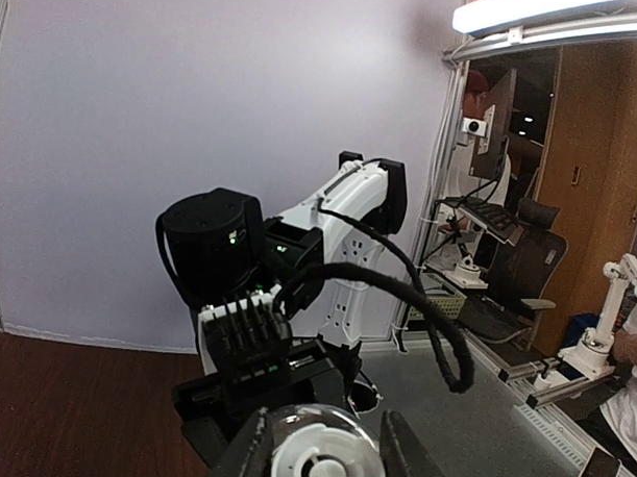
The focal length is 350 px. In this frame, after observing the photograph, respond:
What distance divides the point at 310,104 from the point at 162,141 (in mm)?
300

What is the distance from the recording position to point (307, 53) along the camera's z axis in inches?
25.08

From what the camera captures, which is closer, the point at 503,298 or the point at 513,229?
the point at 513,229

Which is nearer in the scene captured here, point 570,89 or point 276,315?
point 276,315

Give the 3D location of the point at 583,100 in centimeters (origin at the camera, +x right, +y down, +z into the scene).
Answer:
(212.8, -112.9, 212.7)

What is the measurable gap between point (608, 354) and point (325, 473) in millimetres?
1087

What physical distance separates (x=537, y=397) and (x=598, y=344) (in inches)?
12.65

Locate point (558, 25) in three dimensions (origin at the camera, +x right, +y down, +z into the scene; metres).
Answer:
(0.371, -0.335, 0.389)

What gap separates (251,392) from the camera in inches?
7.12

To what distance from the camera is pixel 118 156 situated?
59.8cm

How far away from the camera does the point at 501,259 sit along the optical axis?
2.128 metres

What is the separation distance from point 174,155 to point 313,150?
0.277m

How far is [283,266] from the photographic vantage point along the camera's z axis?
282 mm

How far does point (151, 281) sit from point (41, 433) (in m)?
0.386

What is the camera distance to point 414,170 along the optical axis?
769 mm

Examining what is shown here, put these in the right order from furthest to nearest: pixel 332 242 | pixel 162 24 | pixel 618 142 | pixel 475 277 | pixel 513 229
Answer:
pixel 618 142, pixel 475 277, pixel 513 229, pixel 162 24, pixel 332 242

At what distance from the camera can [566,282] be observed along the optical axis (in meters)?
2.209

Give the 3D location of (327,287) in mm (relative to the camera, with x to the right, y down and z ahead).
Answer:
(16, 83, 585)

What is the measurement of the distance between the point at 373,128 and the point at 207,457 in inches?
27.00

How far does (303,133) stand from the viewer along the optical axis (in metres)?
0.684

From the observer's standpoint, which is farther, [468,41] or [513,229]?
[513,229]

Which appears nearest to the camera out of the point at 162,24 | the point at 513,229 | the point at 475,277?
the point at 162,24

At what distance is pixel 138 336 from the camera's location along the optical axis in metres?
0.702
